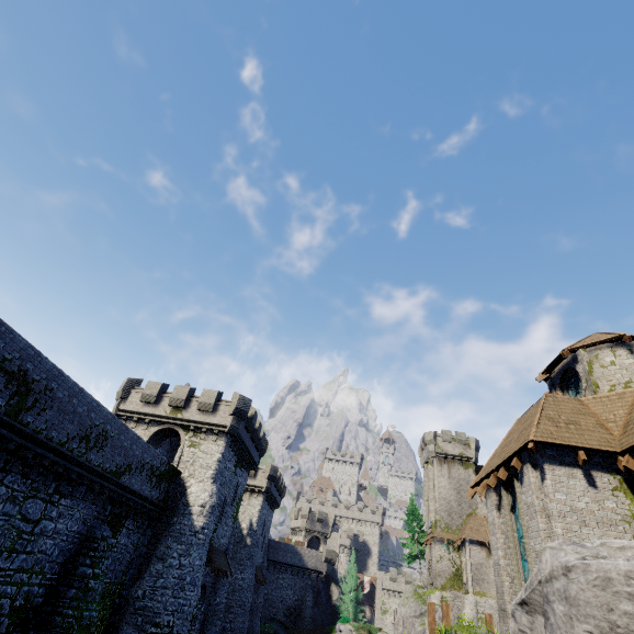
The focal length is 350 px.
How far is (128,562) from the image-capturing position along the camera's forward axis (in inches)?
863

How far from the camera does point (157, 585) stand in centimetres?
2173

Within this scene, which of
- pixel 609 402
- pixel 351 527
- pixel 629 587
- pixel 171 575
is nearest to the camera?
pixel 629 587

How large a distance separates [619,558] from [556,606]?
155 centimetres

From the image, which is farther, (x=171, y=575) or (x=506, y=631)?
(x=171, y=575)

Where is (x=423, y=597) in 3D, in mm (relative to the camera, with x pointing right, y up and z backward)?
(14489, -38037, -46557)

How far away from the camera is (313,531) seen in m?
61.6

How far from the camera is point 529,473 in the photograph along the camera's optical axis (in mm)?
12840

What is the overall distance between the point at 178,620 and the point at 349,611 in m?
39.8

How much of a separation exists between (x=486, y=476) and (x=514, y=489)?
1.57 m

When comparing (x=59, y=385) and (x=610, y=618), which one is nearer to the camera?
(x=610, y=618)

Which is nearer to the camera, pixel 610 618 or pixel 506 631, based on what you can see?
pixel 610 618

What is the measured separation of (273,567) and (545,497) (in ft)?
176

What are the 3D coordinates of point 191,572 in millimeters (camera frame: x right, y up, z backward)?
(-8098, -16563, -22588)

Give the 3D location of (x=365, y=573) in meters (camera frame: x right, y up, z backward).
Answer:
(10.35, -54.25, -72.95)

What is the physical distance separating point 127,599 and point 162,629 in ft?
10.6

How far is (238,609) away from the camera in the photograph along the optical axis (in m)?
36.3

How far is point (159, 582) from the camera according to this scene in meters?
21.8

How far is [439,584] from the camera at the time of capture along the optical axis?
142 ft

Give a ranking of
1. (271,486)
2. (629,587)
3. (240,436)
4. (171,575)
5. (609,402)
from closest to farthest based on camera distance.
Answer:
(629,587)
(609,402)
(171,575)
(240,436)
(271,486)

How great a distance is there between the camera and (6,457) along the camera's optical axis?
1344cm

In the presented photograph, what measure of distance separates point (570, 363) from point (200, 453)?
25700mm

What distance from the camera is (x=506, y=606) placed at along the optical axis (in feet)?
43.8
